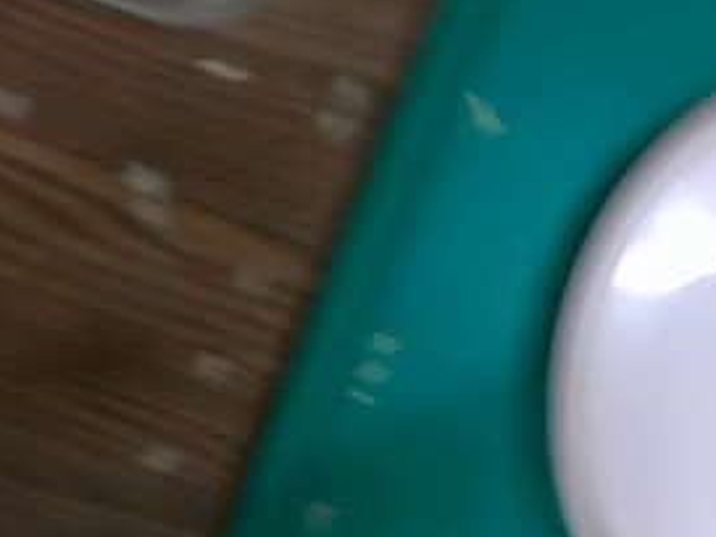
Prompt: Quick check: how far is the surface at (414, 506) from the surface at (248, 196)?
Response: 9 cm

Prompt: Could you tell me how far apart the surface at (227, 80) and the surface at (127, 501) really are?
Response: 11 cm

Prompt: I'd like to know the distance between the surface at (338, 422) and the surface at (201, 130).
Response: 8 cm

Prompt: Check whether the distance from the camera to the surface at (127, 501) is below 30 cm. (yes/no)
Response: yes

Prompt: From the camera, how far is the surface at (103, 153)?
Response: 23 cm

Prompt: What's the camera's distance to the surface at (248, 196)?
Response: 23 cm

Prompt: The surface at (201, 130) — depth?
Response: 23 cm

